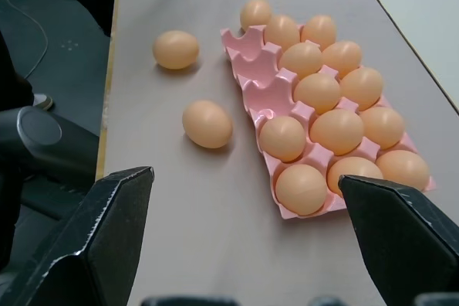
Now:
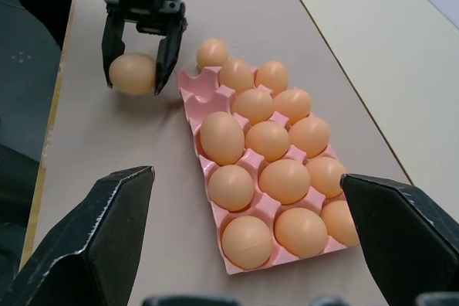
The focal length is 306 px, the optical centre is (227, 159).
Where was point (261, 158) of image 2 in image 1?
[312, 109]
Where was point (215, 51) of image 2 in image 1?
[259, 10]
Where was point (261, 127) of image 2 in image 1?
[310, 79]
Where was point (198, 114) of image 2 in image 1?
[246, 72]
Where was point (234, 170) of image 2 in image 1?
[285, 120]
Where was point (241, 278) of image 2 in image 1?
[295, 225]
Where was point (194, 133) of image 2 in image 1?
[243, 88]
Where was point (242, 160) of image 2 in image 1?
[292, 112]
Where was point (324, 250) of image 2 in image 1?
hidden
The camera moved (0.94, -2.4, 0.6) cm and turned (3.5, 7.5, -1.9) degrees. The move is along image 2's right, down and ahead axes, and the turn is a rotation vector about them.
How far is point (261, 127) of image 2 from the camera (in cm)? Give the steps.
Match in image 1: (310, 79)
Lens distortion: small
Without the rotation = (310, 79) rotated by (-3.5, -7.5, 1.9) degrees = (270, 103)
Parallax in y = 103 - 127 = -24 px
Pixels from centre = 103 - 159 = -56 px
Depth = (focal length * move down - pixels from centre * move ahead) / parallax = (306 * (-2.4) - (-56) * 0.6) / (-24) = (-734.4 - (-33.6)) / (-24) = -700.8 / (-24) = 29.2 cm
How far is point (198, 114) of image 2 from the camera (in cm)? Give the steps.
Match in image 1: (246, 72)
Lens distortion: small
Without the rotation = (246, 72) rotated by (-3.5, -7.5, 1.9) degrees = (208, 92)
Parallax in y = 92 - 114 = -22 px
Pixels from centre = 92 - 159 = -67 px
Depth = (focal length * move down - pixels from centre * move ahead) / parallax = (306 * (-2.4) - (-67) * 0.6) / (-22) = (-734.4 - (-40.2)) / (-22) = -694.2 / (-22) = 31.6 cm
